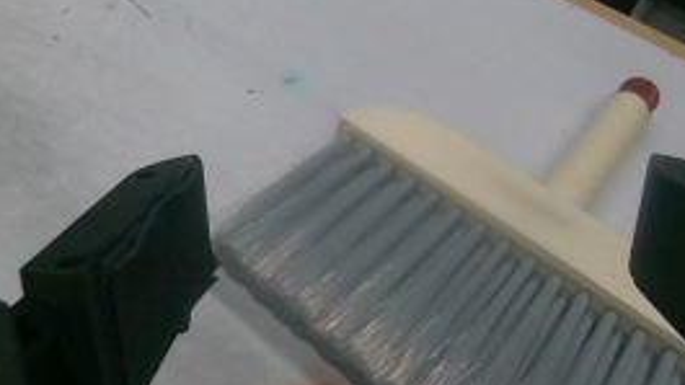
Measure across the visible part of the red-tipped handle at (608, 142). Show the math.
Real size ≈ 2.1 cm
Edges: (588, 125), (624, 155)
Size in pixels = √((624 - 588)² + (155 - 125)²) = 47 px
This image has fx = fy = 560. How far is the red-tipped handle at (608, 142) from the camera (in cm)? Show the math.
Distance = focal length × real size / size in pixels = 560 × 2.1 / 47 = 25.0 cm
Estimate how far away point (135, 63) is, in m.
0.24
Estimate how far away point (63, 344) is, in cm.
6.5
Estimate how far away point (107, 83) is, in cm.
22.1
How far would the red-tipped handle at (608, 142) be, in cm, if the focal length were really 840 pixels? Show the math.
Distance = focal length × real size / size in pixels = 840 × 2.1 / 47 = 37.5 cm
